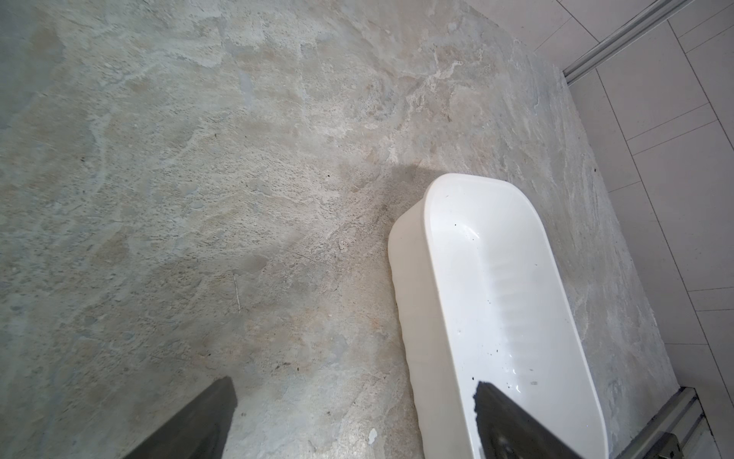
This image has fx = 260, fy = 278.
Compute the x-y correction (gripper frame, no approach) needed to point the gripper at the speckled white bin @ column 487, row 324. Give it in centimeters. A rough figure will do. Right by 14 cm, then down by 12 cm
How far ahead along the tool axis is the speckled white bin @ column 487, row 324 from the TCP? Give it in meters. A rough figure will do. About 0.14 m
